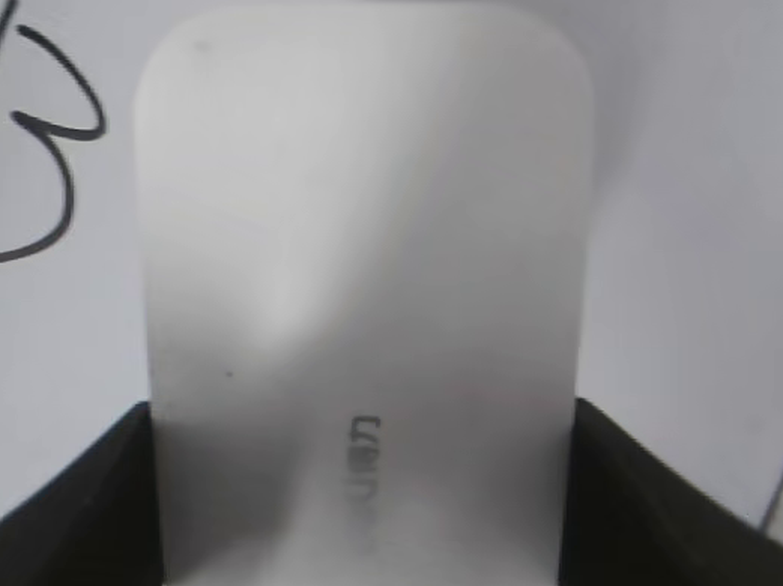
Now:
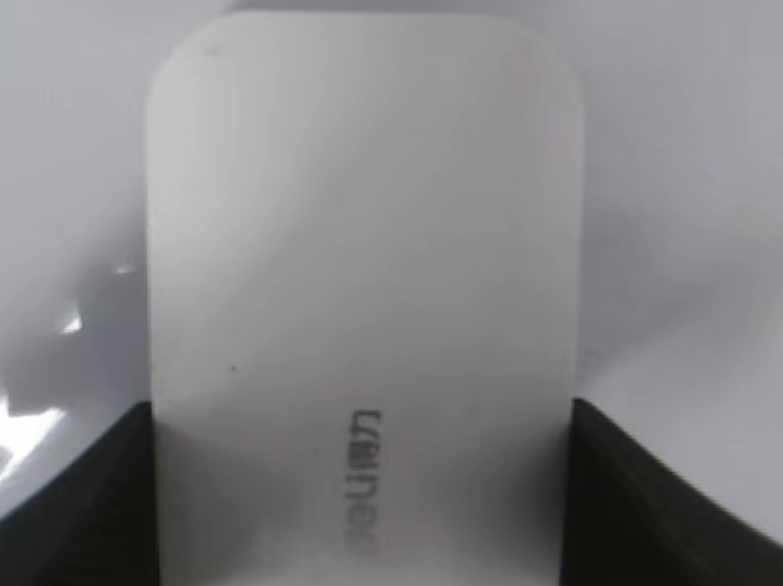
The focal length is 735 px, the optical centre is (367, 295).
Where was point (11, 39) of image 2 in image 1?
out of view
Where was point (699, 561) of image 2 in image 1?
on the gripper
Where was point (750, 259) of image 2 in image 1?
out of view
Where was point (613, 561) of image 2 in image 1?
on the gripper
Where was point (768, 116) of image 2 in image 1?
out of view
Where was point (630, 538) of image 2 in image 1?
on the gripper
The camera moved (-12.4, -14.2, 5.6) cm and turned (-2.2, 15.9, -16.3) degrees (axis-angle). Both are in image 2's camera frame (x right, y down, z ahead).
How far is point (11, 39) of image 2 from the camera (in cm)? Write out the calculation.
Same point in image 1: out of view, so can't triangulate
Depth ≈ 13.0 cm
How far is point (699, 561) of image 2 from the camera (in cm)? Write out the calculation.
Same point in image 1: it moves with the camera, so can't triangulate
Depth ≈ 7.6 cm
